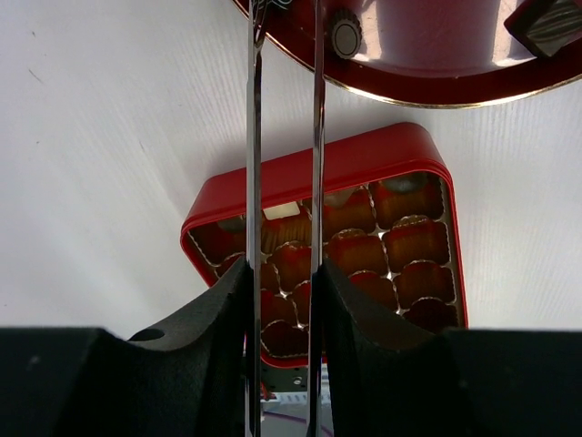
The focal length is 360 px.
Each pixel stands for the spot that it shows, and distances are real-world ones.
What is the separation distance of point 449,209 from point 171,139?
0.200 m

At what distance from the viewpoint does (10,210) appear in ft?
1.069

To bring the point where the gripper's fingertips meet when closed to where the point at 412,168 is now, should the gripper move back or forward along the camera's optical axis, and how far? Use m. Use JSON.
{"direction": "forward", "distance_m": 0.050}

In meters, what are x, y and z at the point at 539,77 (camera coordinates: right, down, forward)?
(0.140, -0.081, 0.199)

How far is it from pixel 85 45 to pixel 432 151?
0.231 m

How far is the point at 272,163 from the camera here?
0.866 feet

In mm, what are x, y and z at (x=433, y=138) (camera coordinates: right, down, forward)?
(98, -57, 248)

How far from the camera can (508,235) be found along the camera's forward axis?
11.53 inches

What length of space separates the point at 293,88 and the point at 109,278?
0.917 feet

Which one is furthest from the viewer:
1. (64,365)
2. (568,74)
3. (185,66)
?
(185,66)

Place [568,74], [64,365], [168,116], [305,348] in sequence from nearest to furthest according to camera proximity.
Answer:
[64,365] → [568,74] → [168,116] → [305,348]

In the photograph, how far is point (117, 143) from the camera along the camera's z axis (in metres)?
0.272

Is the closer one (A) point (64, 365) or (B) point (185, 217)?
(A) point (64, 365)

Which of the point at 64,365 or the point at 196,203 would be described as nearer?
the point at 64,365

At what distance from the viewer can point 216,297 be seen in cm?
9.8

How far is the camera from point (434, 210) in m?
0.233

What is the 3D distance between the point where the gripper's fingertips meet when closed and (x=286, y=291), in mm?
141

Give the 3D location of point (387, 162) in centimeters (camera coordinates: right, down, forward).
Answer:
(5.6, -3.4, 20.8)

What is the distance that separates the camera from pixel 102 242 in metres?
0.342

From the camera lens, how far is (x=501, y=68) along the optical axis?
0.211m

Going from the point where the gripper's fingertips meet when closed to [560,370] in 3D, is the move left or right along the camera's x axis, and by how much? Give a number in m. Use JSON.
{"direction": "right", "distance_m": 0.028}

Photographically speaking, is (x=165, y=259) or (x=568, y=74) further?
(x=165, y=259)

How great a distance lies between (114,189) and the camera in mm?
300

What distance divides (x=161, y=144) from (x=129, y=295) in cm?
20.0

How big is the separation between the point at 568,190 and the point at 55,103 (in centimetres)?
38.3

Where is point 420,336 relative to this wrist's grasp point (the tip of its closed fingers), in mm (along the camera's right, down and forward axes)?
(29, 5, -79)

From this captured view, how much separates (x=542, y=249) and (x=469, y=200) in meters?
0.087
